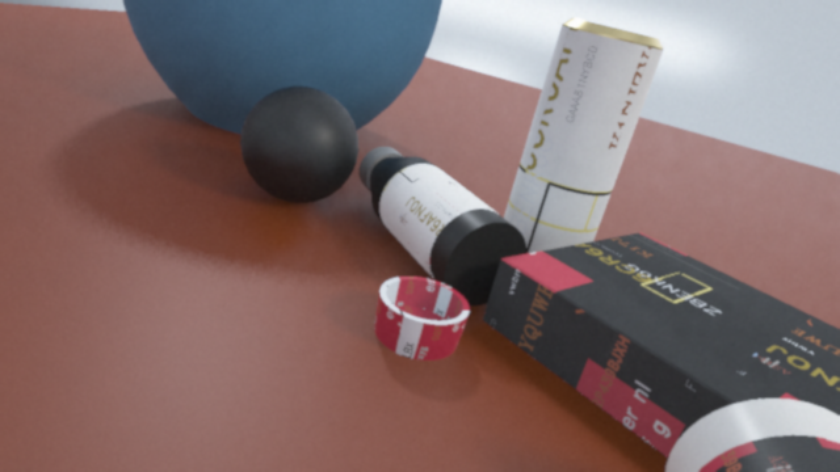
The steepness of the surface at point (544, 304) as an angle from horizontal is 90°.
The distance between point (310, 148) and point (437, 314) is 11.6 centimeters.
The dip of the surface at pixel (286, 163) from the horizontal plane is 88°.
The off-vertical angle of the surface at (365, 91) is 26°.
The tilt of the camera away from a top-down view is 68°.
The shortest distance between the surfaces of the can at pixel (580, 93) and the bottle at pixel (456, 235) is 2.7 centimeters.
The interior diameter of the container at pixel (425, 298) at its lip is 3.2 centimeters.
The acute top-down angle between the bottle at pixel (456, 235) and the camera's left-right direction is 64°.
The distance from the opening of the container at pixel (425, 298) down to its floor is 1.3 centimeters.
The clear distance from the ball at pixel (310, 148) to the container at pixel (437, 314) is 9.5 centimeters.
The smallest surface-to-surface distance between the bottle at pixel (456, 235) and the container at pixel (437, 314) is 0.8 centimeters.
